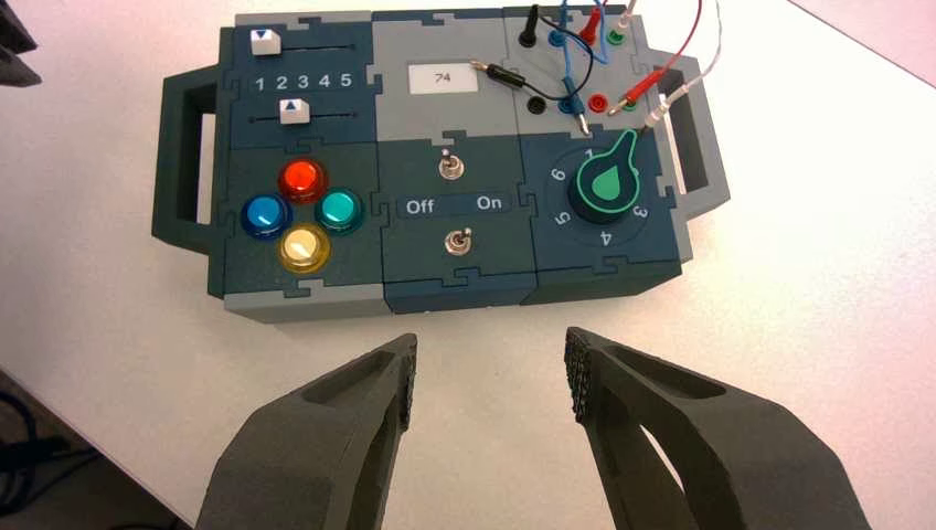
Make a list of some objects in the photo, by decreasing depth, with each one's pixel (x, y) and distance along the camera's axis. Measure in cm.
blue test lead: [573, 101], 33.1 cm
red test lead: [630, 97], 32.9 cm

